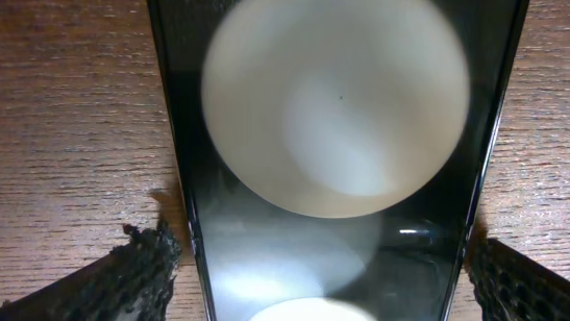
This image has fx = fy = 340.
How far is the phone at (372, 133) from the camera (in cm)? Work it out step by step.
True size ≈ 7.7 cm
Edges: (173, 133), (496, 133)
Size in pixels = 496 - 173 = 323 px
Distance from the camera = focal length · true size / size in pixels = 340 · 7.7 / 323 = 8.1 cm
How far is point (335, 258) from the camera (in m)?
0.09
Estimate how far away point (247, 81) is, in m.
0.07
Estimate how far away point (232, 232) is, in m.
0.09
